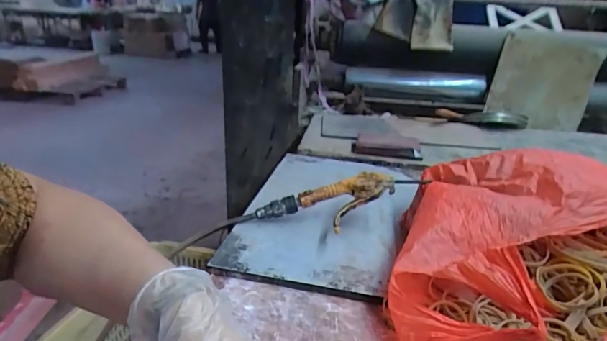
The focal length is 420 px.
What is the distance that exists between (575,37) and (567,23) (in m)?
0.38

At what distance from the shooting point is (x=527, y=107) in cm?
124.2

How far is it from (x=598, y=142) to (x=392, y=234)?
76.7cm

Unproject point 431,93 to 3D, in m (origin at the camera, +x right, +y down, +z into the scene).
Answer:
(0.414, -0.248, 1.347)

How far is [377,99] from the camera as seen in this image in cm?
143.6

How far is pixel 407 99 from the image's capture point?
4.572 ft

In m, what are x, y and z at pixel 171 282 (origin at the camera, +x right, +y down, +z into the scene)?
(-0.089, 0.075, 0.280)

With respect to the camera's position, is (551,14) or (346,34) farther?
(551,14)

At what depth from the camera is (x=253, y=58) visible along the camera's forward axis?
1.10m

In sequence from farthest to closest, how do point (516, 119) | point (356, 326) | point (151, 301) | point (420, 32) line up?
point (420, 32) → point (516, 119) → point (356, 326) → point (151, 301)

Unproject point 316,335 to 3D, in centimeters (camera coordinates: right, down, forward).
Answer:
(1.3, 16.0, 40.3)

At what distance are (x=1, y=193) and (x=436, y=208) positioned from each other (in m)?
0.42

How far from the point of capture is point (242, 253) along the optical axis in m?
0.50

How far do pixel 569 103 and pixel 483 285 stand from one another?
1.08 m

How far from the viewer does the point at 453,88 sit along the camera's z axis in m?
1.31

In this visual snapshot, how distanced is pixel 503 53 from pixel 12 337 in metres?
1.62

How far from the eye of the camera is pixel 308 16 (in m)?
1.08

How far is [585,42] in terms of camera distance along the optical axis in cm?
118.8

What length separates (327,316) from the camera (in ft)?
1.41

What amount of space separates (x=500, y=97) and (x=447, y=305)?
1.00 m

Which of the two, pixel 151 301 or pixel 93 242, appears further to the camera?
pixel 93 242

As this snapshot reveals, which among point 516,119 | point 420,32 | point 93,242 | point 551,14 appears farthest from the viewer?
point 551,14
